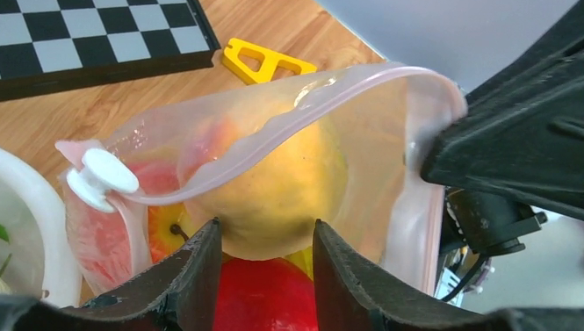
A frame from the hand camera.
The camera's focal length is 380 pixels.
Tell me the distance between the camera and the spot at pixel (172, 300). -> Estimated at 7.2 centimeters.
Tell me the distance between the camera and the spot at pixel (193, 241). -> Estimated at 11.5 centimeters.
Tell me the distance between the camera and the spot at pixel (250, 213). -> Estimated at 14.2 centimeters.
Tell me the distance between the camera and the spot at pixel (527, 285). -> Estimated at 57.9 centimeters.
Tell me the distance between the camera and the spot at pixel (399, 41). -> Estimated at 69.9 centimeters.
